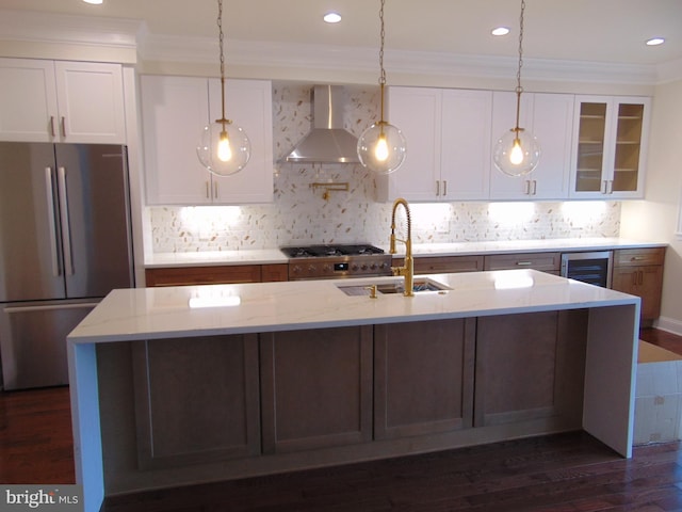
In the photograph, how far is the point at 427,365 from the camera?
2672 millimetres

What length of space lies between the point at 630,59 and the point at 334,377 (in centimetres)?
436

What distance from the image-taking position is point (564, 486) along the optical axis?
2457 millimetres

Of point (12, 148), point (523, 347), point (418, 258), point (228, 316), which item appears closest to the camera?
point (228, 316)

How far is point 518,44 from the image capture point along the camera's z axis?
418cm

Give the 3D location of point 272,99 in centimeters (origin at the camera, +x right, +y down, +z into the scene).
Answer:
(-63, -143, 445)

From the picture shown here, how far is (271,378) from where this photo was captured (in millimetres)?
2447

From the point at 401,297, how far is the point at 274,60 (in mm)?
2626

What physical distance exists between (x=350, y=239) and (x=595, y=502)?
311cm

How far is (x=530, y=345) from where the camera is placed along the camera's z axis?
9.26 feet

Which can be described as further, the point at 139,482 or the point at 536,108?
the point at 536,108

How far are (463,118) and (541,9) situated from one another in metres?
1.37

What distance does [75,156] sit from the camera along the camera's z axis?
356 cm

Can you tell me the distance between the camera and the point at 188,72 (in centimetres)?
405

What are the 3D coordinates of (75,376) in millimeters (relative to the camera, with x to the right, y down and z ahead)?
(-1067, 481, 1954)

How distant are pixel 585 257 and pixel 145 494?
14.0 ft

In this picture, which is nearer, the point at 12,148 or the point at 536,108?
the point at 12,148

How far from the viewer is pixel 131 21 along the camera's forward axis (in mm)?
3533

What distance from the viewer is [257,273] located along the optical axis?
4078 millimetres

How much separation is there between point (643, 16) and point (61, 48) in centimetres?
422

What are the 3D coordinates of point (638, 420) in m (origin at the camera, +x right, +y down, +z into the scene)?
(1.74, 0.96, 2.84)

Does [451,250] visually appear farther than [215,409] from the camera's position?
Yes

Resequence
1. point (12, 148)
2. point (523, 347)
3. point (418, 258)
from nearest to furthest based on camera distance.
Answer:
1. point (523, 347)
2. point (12, 148)
3. point (418, 258)
